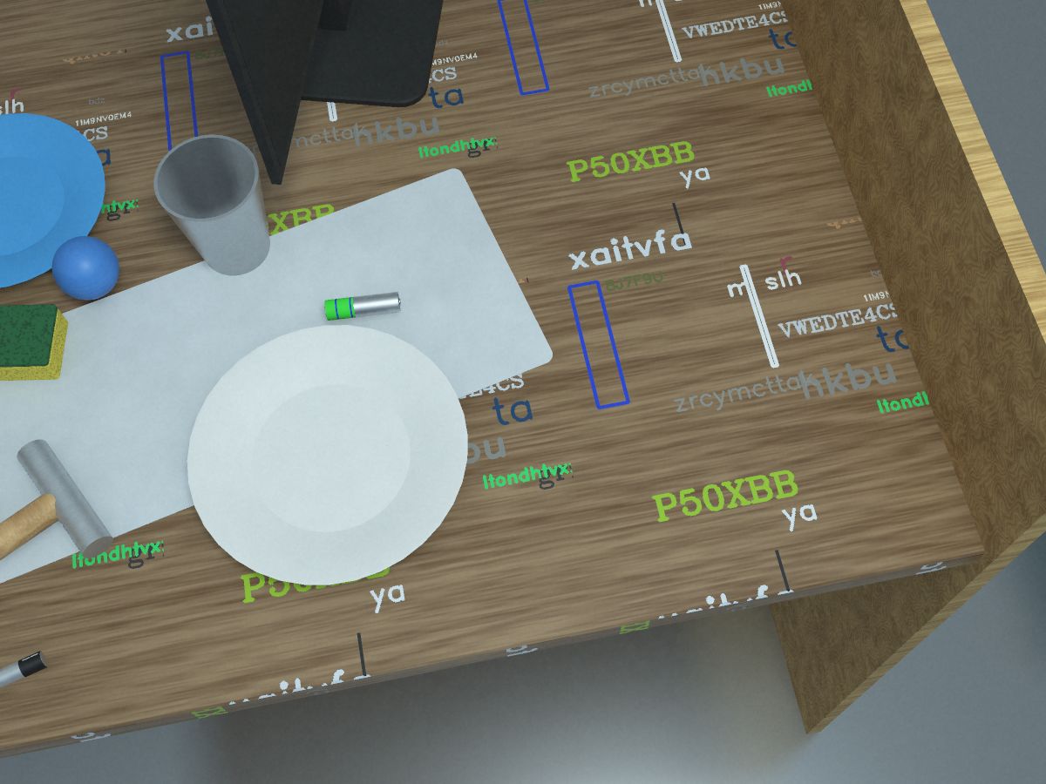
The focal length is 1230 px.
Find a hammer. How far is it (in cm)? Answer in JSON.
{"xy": [53, 506], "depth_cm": 100.8}
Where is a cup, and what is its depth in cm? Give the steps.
Location: (214, 191)
Edge pixels: (179, 144), (267, 256)
Size in the image = sqrt((267 - 179)**2 + (256 - 144)**2) = 142 px
Real size ~ 12.4 cm
Depth = focal length * real size / size in the image = 1230 * 12.4 / 142 = 107.4 cm
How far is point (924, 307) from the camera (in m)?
1.029
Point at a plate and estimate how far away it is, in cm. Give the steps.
Location: (327, 455)
Edge pixels: (187, 454), (466, 454)
Size in the image = 466 - 187 = 279 px
Real size ~ 23.3 cm
Depth = focal length * real size / size in the image = 1230 * 23.3 / 279 = 102.7 cm
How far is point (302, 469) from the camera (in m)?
1.038
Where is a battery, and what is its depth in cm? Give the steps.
Location: (363, 306)
Edge pixels: (325, 310), (400, 301)
Size in the image = sqrt((400 - 325)**2 + (310 - 301)**2) = 76 px
Real size ~ 6.7 cm
Depth = focal length * real size / size in the image = 1230 * 6.7 / 76 = 108.4 cm
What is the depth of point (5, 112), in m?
1.210
